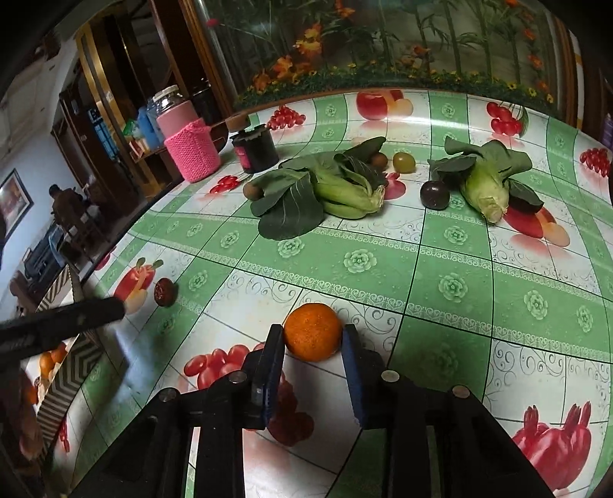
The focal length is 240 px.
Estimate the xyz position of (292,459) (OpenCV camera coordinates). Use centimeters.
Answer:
(-0.8, 9.5, 9.2)

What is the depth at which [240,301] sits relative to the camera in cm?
16.8

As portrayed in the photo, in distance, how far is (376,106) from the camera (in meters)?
0.293

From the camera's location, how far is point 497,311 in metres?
0.113

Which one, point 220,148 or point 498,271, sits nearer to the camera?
point 498,271

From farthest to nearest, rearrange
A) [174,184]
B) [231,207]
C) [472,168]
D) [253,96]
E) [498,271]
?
[253,96] → [174,184] → [231,207] → [472,168] → [498,271]

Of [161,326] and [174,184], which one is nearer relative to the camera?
[161,326]

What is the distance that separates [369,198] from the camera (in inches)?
7.00

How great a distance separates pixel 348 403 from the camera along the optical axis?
0.350ft

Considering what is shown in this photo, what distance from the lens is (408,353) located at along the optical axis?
0.115 meters

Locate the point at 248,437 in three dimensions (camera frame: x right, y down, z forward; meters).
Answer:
(-0.033, 0.090, 0.104)

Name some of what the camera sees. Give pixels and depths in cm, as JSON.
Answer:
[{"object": "brown fruit", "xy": [254, 190], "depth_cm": 24.5}, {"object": "dark plum", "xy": [434, 194], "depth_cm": 17.5}, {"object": "green fruit", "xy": [404, 162], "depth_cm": 22.0}]

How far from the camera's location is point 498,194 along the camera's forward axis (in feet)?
0.454

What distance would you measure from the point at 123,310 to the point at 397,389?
169 millimetres

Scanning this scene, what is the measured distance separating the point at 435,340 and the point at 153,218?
0.419 meters

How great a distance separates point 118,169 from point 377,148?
424.7 cm

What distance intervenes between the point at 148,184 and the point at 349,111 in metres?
2.158

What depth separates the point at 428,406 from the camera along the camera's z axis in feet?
0.204
